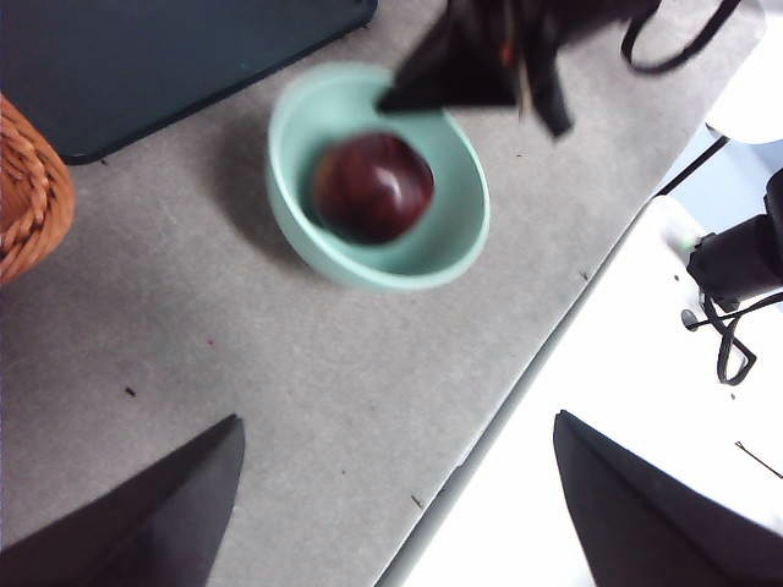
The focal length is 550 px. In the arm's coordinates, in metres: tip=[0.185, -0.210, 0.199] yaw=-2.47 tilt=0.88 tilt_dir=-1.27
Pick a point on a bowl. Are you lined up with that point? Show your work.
Bowl: pixel (327, 104)
Going straight down, the gripper lands at: (259, 501)
Gap right in the image ≈ 0.007 m
Gap up in the image ≈ 0.205 m
Image right, in the arm's axes = (cos(yaw), sin(yaw)) = (cos(-2.47), sin(-2.47)) = (-0.783, -0.622)
Image up, in the arm's axes = (-sin(yaw), cos(yaw)) = (0.622, -0.783)
Move = gap right * image right + gap up * image up = 0.007 * (-0.783, -0.622) + 0.205 * (0.622, -0.783) = (0.122, -0.165) m
Goal = tip + move = (0.185, -0.210) + (0.122, -0.165) = (0.307, -0.375) m
Distance to move = sqrt(0.122^2 + (-0.165)^2) = 0.205 m
Lined up (within 0.02 m)? 0.205 >= 0.02, so no
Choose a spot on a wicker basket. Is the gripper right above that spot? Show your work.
Wicker basket: pixel (37, 188)
Going straight down, the gripper lands at: (259, 501)
Gap right in the image ≈ -0.108 m
Gap up in the image ≈ 0.104 m
Image right, in the arm's axes = (cos(yaw), sin(yaw)) = (cos(-2.47), sin(-2.47)) = (-0.783, -0.622)
Image up, in the arm's axes = (-sin(yaw), cos(yaw)) = (0.622, -0.783)
Move = gap right * image right + gap up * image up = -0.108 * (-0.783, -0.622) + 0.104 * (0.622, -0.783) = (0.149, -0.014) m
Goal = tip + move = (0.185, -0.210) + (0.149, -0.014) = (0.334, -0.224) m
Distance to move = sqrt(0.149^2 + (-0.014)^2) = 0.150 m
Lined up (within 0.02 m)? 0.150 >= 0.02, so no
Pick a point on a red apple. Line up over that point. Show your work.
Red apple: pixel (373, 186)
Going straight down, the gripper lands at: (259, 501)
Gap right in the image ≈ 0.031 m
Gap up in the image ≈ 0.148 m
Image right, in the arm's axes = (cos(yaw), sin(yaw)) = (cos(-2.47), sin(-2.47)) = (-0.783, -0.622)
Image up, in the arm's axes = (-sin(yaw), cos(yaw)) = (0.622, -0.783)
Move = gap right * image right + gap up * image up = 0.031 * (-0.783, -0.622) + 0.148 * (0.622, -0.783) = (0.068, -0.135) m
Goal = tip + move = (0.185, -0.210) + (0.068, -0.135) = (0.253, -0.345) m
Distance to move = sqrt(0.068^2 + (-0.135)^2) = 0.151 m
Lined up before the move (within 0.02 m)? 0.151 >= 0.02, so no
